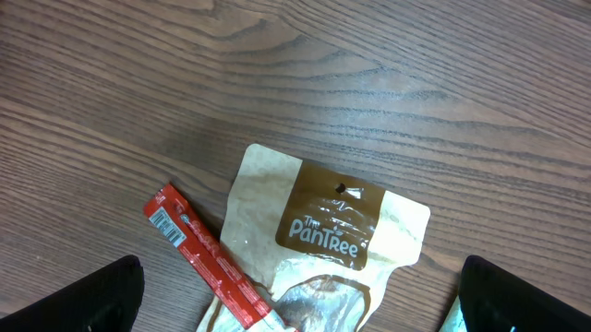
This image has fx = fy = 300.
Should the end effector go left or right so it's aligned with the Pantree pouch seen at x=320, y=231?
I'm going with right.

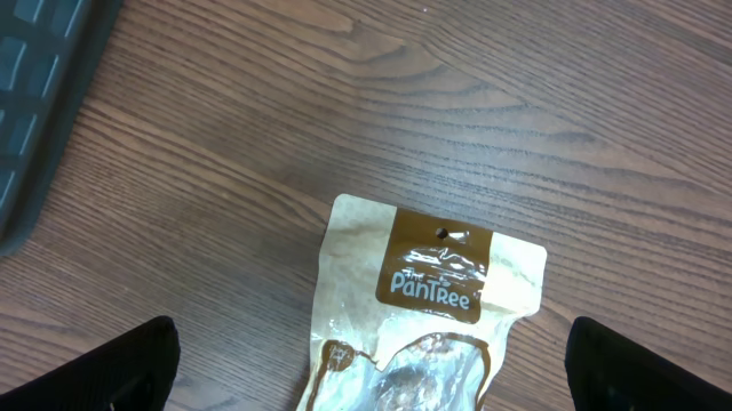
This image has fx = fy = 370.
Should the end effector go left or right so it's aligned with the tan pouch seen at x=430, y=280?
I'm going with right.

